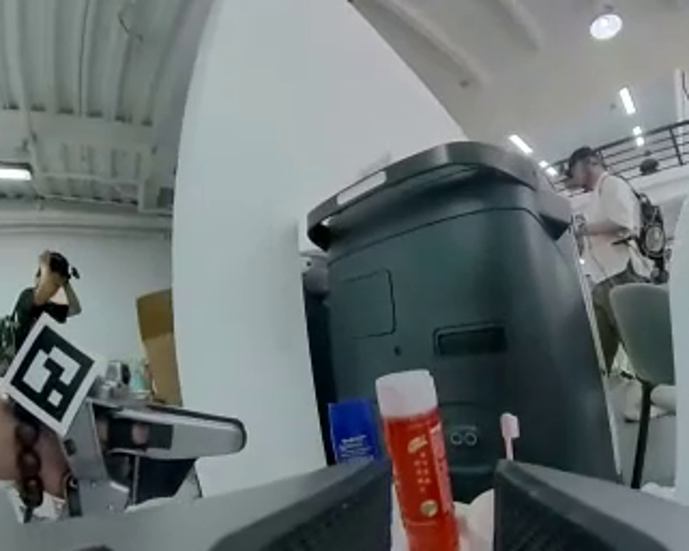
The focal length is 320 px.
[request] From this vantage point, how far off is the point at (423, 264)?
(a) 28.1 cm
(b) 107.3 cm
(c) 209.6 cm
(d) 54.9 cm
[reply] (d) 54.9 cm
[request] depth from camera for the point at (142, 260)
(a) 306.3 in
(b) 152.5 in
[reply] (b) 152.5 in
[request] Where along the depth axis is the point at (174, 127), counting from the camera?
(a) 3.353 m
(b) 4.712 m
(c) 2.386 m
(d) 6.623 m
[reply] (c) 2.386 m
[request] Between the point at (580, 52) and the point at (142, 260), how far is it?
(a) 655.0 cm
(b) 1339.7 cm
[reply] (a) 655.0 cm
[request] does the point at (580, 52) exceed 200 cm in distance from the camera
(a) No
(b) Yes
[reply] (b) Yes
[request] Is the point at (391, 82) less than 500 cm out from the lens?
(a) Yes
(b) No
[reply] (a) Yes
